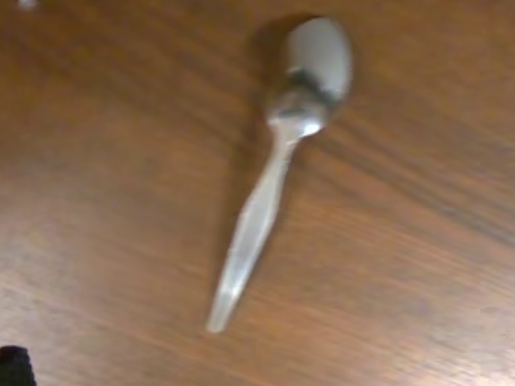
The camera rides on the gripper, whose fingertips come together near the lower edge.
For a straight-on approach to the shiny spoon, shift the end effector 1cm right and 3cm up.
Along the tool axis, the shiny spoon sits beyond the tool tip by 11cm.
